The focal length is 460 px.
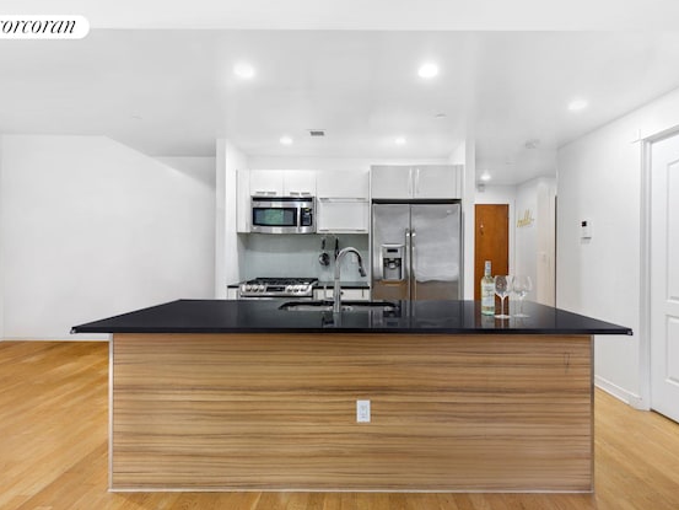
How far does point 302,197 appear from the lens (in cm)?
527

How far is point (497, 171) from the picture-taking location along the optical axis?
686 centimetres

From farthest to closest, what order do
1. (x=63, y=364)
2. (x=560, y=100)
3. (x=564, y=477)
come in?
1. (x=63, y=364)
2. (x=560, y=100)
3. (x=564, y=477)

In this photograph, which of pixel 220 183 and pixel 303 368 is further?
pixel 220 183

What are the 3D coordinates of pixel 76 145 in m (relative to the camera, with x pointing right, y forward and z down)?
(-3.31, 5.85, -1.38)

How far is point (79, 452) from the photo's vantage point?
271 centimetres

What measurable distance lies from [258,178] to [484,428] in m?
3.88

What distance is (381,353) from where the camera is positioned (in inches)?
87.7

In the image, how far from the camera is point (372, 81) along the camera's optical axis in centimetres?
328

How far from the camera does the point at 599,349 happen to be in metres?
4.20

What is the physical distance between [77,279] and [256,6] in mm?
4643

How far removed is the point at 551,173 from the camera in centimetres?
702

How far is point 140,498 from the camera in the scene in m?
2.19

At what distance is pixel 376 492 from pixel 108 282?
4.90 metres

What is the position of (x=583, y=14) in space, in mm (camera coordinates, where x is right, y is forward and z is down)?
(1350, 2501, -1329)

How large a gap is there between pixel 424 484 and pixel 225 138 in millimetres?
3976

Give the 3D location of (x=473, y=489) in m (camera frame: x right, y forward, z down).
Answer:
(0.65, 2.22, 1.14)

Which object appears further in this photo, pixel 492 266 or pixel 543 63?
pixel 492 266

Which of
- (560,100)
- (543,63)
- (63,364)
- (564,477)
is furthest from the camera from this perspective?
(63,364)

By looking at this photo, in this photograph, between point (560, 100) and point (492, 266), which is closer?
point (560, 100)

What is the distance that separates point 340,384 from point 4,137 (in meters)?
5.84

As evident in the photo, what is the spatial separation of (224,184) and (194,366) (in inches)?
121

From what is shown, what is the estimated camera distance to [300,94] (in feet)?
11.6
